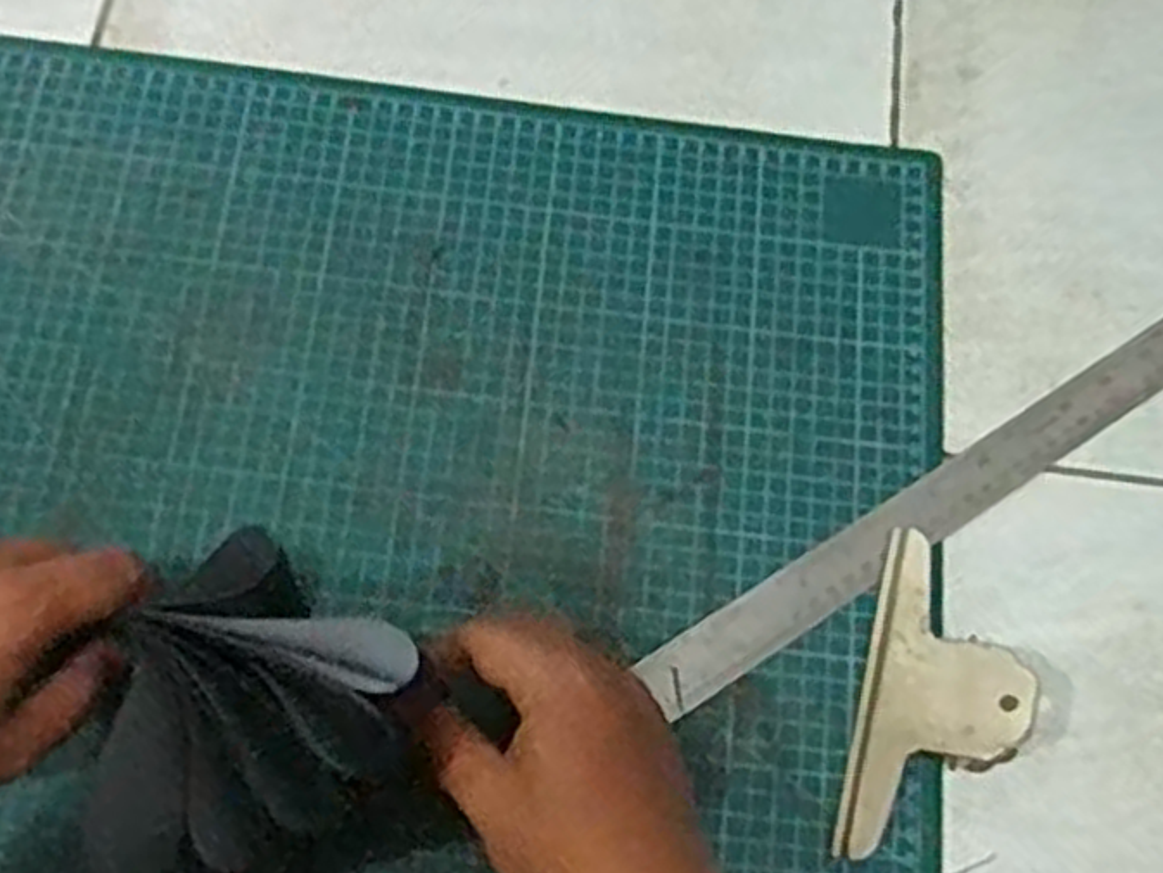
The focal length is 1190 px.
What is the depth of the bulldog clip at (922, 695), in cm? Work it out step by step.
Opposite edges: (920, 531), (859, 860)
Actual size ≈ 13.8 cm
Apparent size = √((920 − 859)² + (860 − 531)²) = 335 px
Distance from the camera = focal length × actual size ÷ apparent size = 1190 × 13.8 ÷ 335 = 49.0 cm
